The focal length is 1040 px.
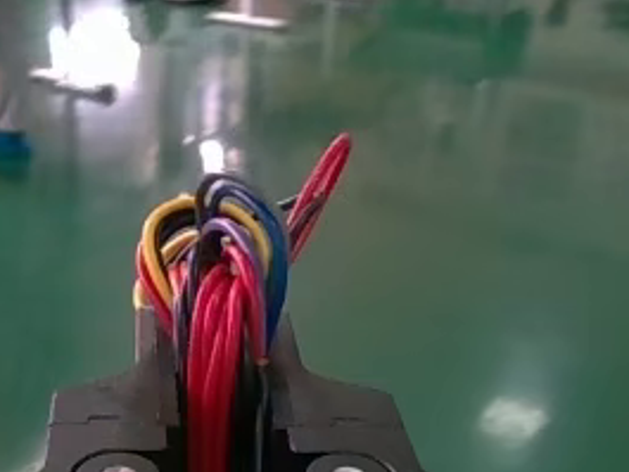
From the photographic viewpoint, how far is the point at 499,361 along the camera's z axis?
2553 mm

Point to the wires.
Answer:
(221, 342)

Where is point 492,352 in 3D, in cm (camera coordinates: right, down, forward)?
(41.7, 28.6, 258.5)

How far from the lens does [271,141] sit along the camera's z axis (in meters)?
3.986

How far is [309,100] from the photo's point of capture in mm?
4491

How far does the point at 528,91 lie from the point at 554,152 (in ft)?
2.652

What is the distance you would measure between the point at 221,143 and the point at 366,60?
1435 millimetres

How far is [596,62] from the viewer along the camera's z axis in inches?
204.63

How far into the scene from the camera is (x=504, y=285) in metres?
2.929

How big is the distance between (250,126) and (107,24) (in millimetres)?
1913

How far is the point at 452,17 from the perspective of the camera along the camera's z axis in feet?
19.730

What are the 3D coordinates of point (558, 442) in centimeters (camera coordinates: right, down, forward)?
(49.7, 43.4, 222.9)

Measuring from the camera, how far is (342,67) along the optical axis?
5.005 metres

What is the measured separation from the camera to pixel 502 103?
14.985 ft

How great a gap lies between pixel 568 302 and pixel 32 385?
1428 mm
